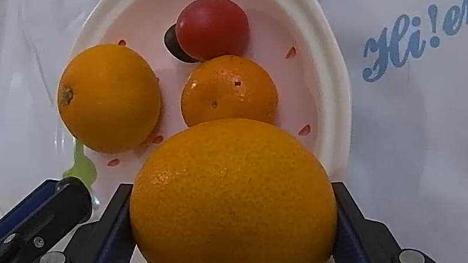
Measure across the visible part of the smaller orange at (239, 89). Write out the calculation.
Real size ≈ 4.2 cm
Endpoints: (182, 91), (276, 88)
Apparent size = √((276 - 182)² + (91 - 88)²) = 94 px
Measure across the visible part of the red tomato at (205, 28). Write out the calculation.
Real size ≈ 3.4 cm
Endpoints: (176, 34), (248, 21)
Apparent size = √((248 - 176)² + (34 - 21)²) = 73 px
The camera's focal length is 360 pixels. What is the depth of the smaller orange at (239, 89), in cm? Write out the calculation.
Depth = focal length × real size / apparent size = 360 × 4.2 / 94 = 16.1 cm
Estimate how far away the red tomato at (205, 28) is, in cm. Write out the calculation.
Depth = focal length × real size / apparent size = 360 × 3.4 / 73 = 16.8 cm
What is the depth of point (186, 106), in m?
0.162
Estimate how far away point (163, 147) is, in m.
0.104
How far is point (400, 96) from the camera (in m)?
0.132
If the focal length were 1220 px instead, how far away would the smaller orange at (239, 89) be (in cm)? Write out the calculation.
Depth = focal length × real size / apparent size = 1220 × 4.2 / 94 = 54.5 cm
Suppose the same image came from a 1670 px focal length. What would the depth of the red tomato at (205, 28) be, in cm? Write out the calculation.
Depth = focal length × real size / apparent size = 1670 × 3.4 / 73 = 77.8 cm
